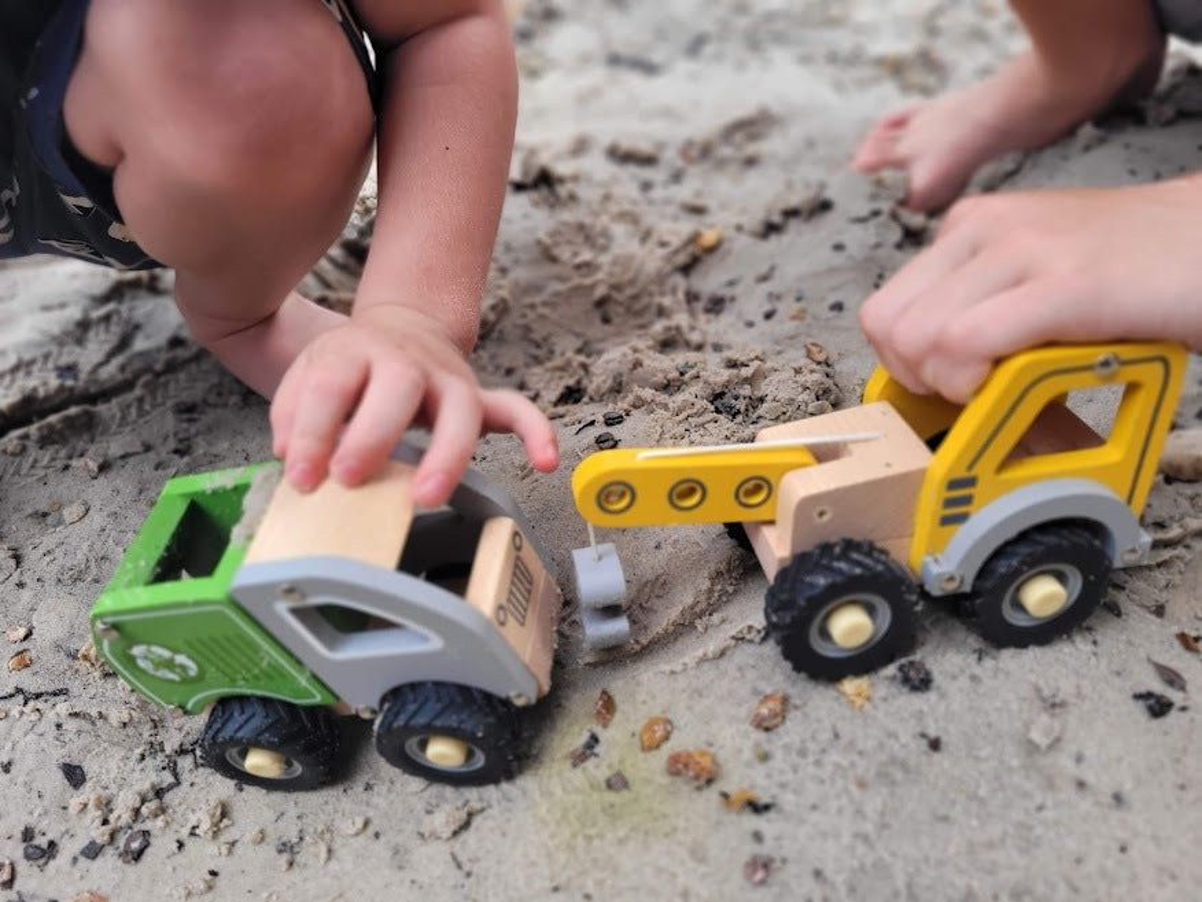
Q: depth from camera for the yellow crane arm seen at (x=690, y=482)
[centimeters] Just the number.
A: 57.5
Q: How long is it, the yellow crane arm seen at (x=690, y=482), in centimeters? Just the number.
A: 10.4
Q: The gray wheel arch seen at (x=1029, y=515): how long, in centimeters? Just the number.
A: 7.2
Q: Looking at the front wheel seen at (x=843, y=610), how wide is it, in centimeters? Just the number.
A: 5.2
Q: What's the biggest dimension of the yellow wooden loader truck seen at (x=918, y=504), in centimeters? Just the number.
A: 20.0
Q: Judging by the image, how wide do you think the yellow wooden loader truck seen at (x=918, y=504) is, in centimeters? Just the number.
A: 9.4
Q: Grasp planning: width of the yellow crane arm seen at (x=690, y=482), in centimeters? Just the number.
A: 2.5
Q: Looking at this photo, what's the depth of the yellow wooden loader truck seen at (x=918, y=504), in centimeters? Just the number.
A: 57.1
